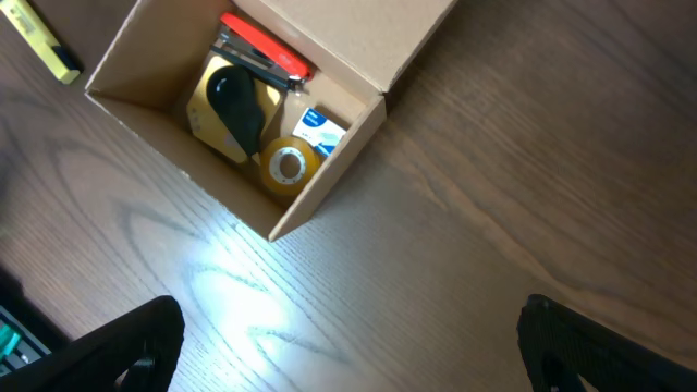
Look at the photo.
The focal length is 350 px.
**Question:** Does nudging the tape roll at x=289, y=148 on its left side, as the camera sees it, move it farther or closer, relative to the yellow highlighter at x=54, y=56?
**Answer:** Farther.

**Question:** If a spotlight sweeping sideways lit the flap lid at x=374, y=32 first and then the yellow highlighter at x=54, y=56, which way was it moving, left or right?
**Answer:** Left.

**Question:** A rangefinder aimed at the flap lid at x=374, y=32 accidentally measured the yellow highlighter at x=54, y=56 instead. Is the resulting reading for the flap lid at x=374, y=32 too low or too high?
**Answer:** Too high.

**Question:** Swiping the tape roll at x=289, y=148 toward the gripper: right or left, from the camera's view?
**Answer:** Right.

